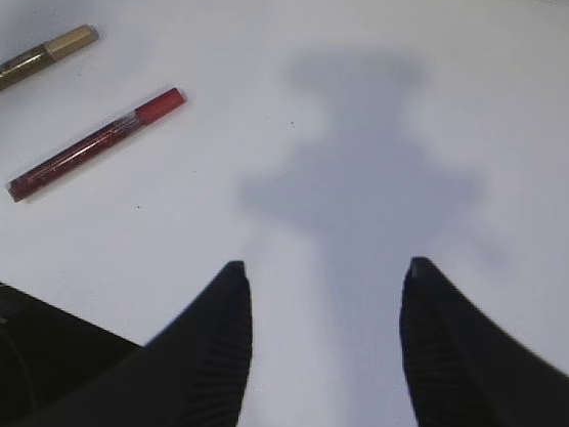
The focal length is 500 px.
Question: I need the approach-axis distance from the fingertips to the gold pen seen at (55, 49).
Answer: 26.4 centimetres

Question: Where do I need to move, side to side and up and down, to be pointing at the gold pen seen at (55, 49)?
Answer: left 18.4 centimetres, up 0.2 centimetres

